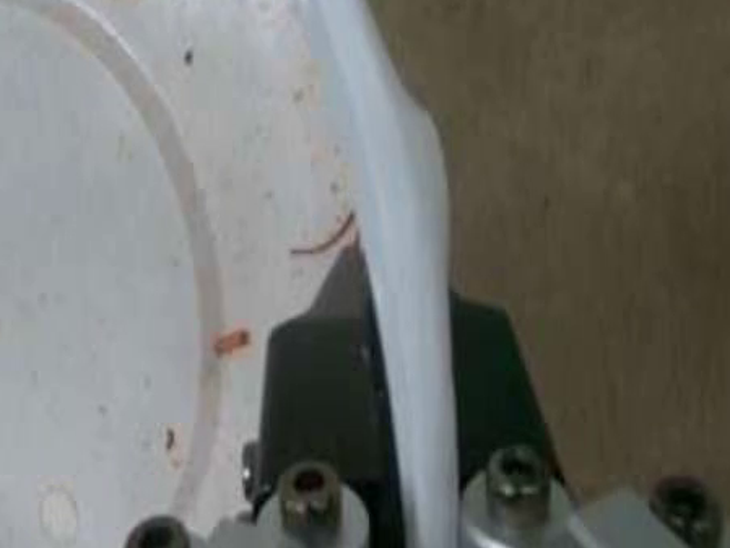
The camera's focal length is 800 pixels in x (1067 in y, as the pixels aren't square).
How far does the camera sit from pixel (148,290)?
around 17.7 centimetres
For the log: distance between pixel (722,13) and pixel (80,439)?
around 61.9 centimetres
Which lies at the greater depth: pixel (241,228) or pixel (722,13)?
pixel (722,13)
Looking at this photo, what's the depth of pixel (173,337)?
around 17.7 centimetres
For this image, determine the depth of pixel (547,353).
around 76.6 centimetres
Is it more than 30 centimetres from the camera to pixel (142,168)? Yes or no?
no
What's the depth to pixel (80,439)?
around 18.4 centimetres
